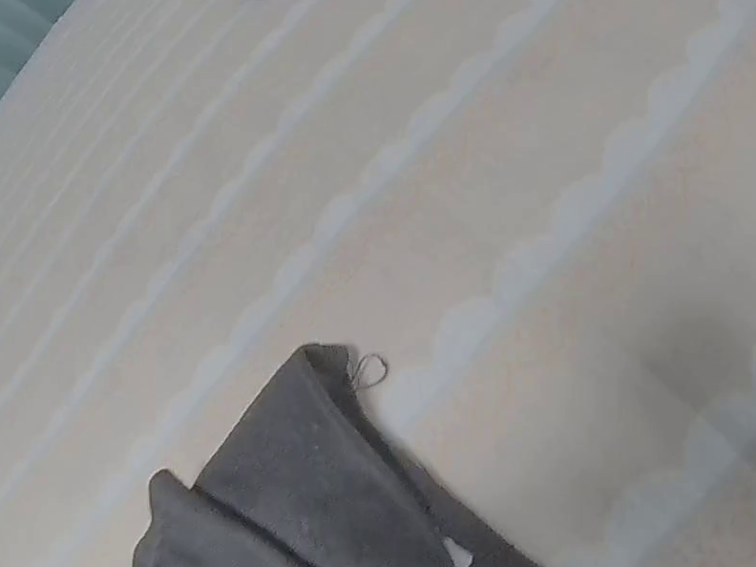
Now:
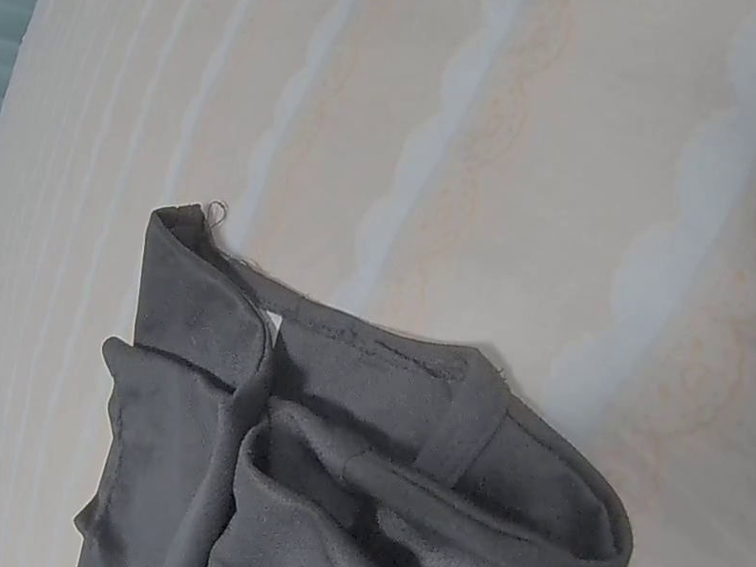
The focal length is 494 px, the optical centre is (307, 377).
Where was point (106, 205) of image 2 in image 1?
[157, 266]
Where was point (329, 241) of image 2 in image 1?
[571, 490]
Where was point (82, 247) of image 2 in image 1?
[106, 302]
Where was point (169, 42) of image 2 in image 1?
[302, 100]
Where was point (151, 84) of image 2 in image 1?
[264, 141]
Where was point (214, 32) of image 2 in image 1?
[386, 118]
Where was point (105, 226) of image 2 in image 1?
[152, 293]
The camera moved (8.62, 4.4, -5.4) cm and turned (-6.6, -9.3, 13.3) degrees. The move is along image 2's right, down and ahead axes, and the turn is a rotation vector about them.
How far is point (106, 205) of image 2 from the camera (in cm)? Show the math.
Same point in image 1: (157, 266)
Lens distortion: too large to triangulate
Depth: about 32.4 cm
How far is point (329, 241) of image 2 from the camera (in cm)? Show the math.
Same point in image 1: (571, 490)
Lens distortion: too large to triangulate
Depth: about 16.5 cm
